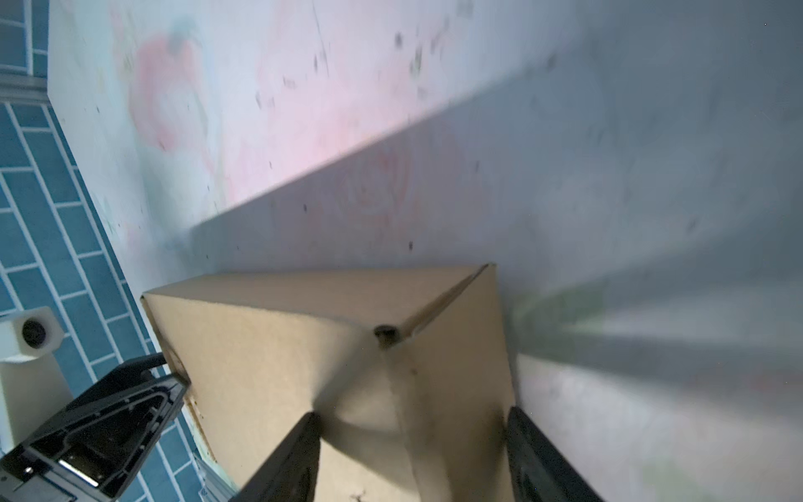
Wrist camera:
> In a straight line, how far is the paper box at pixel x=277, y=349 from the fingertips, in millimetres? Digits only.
51
